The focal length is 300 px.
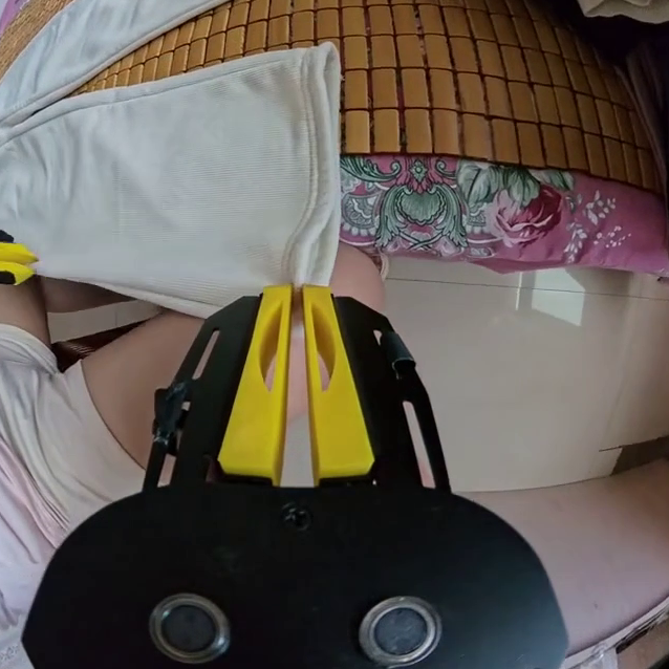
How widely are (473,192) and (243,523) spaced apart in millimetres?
244

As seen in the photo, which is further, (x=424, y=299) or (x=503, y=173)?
(x=424, y=299)

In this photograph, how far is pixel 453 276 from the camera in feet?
2.343

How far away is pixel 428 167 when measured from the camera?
0.656ft

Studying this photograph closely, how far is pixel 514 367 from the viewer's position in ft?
2.453

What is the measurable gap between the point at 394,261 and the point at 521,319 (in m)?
0.380

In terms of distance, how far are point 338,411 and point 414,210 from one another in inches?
7.75

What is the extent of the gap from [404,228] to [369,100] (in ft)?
0.362

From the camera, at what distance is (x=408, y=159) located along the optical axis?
20.1cm

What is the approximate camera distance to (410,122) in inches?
7.38

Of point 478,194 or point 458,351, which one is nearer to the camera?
point 478,194

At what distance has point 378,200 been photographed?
21.9cm

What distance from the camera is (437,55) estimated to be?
16.7 cm

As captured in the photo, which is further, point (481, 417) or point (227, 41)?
point (481, 417)

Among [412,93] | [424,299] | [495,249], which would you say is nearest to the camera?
[412,93]

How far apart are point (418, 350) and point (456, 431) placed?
281mm

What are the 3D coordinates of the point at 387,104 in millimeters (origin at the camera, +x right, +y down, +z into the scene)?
(48, -177, 186)

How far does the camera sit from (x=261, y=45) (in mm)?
181

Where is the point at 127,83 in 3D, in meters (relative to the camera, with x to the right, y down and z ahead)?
(-0.239, -0.290, 0.205)

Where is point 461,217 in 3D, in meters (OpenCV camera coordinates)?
(0.106, -0.091, 0.218)

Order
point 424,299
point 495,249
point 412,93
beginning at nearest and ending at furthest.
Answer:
point 412,93
point 495,249
point 424,299

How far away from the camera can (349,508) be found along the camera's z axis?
0.052m

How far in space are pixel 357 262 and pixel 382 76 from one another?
163 millimetres
